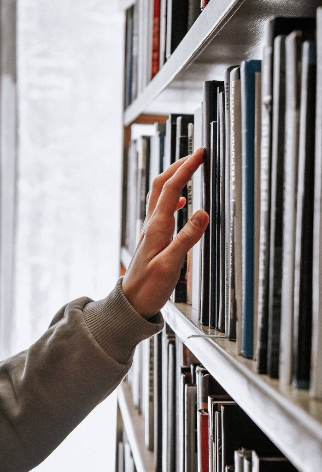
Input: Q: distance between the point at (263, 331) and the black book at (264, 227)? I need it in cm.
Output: 7.3
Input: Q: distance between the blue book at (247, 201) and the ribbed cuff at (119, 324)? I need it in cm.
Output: 22.5
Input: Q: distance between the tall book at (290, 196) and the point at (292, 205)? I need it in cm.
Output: 0.6
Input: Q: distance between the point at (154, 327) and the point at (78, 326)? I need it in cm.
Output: 7.8
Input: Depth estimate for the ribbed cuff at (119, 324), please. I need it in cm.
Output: 68.6
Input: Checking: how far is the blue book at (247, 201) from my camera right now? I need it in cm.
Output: 52.4
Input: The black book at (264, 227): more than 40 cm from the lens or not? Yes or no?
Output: yes
